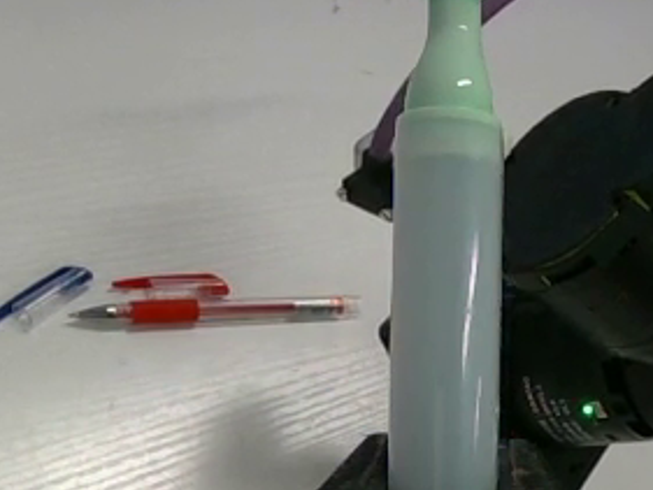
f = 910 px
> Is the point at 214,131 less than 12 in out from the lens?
No.
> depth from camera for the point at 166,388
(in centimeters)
Depth: 40.7 cm.
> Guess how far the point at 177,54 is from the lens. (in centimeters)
Approximately 52.0 cm.
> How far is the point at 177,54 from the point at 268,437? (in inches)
8.8 in or so.
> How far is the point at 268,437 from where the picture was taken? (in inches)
The camera is 16.1 in from the point at 268,437.
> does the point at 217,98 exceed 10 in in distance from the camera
Yes.
